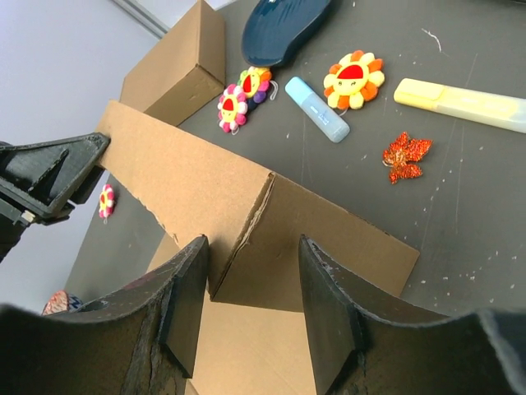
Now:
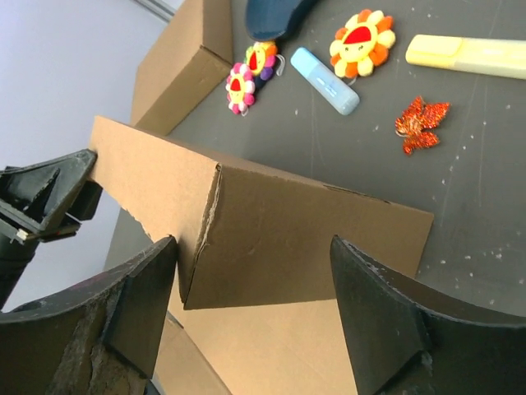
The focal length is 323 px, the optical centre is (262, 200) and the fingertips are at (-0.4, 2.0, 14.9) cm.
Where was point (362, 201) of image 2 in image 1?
[370, 229]
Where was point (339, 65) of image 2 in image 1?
[332, 97]
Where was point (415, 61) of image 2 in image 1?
[402, 100]
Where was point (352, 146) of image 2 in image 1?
[341, 171]
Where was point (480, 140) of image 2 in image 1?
[457, 175]
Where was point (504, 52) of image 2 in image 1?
[479, 101]
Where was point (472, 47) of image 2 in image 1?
[452, 94]
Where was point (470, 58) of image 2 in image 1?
[450, 103]
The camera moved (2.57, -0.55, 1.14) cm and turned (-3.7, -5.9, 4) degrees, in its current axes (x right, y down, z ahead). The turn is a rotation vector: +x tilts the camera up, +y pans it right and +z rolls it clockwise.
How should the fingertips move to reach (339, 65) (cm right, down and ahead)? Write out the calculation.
In image 1: (332, 97)
Lens distortion: small
With the camera's turn undone = (332, 97) rotated by (3.7, 5.9, -4) degrees = (361, 64)
Disparity in x = 361 − 339 = 22 px
Pixels from centre = 361 − 262 = 99 px
Depth = (focal length × move right − pixels from centre × move ahead) / disparity = (323 × 2.57 − 99 × 1.14) / 22 = (830.11 − 112.86) / 22 = 717.25 / 22 = 32.6 cm
Right of the camera = (x − centre x) × depth / focal length = (339 − 262) × 32.6 / 323 = 7.8 cm
Down from the camera = (y − centre y) × depth / focal length = (65 − 200) × 32.6 / 323 = -13.6 cm
Offset = (right, down, depth) − fingertips = (7.8, -13.6, 32.6) − (-0.4, 2.0, 14.9) = (8.2, -15.6, 17.7) cm
Between the fingers? no
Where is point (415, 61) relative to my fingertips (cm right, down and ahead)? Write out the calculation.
In image 1: (402, 100)
Lens distortion: small
With the camera's turn undone = (402, 100) rotated by (3.7, 5.9, -4) degrees = (439, 59)
Disparity in x = 439 − 415 = 24 px
Pixels from centre = 439 − 262 = 177 px
Depth = (focal length × move right − pixels from centre × move ahead) / disparity = (323 × 2.57 − 177 × 1.14) / 24 = (830.11 − 201.78) / 24 = 628.33 / 24 = 26.2 cm
Right of the camera ≈ 12.5 cm
Down from the camera ≈ -11.4 cm
Offset = (right, down, depth) − fingertips = (12.5, -11.4, 26.2) − (-0.4, 2.0, 14.9) = (12.9, -13.4, 11.3) cm
Between the fingers? no
